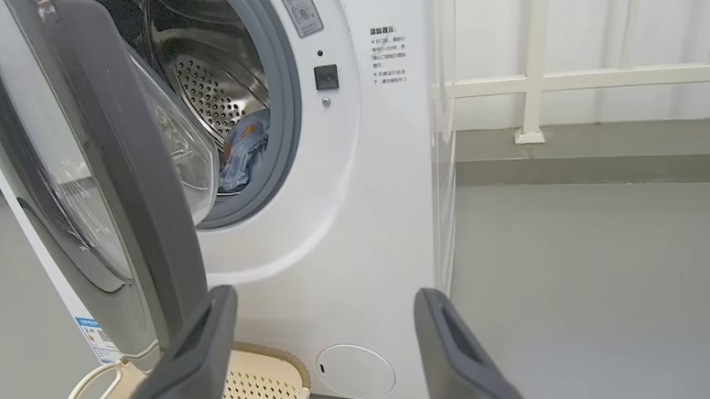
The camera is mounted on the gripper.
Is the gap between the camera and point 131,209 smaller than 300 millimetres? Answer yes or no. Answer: Yes
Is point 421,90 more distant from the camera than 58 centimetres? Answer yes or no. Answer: No
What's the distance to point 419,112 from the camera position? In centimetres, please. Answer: 40.5 centimetres
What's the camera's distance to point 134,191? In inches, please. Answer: 8.5 inches
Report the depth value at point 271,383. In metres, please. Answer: 0.558 metres
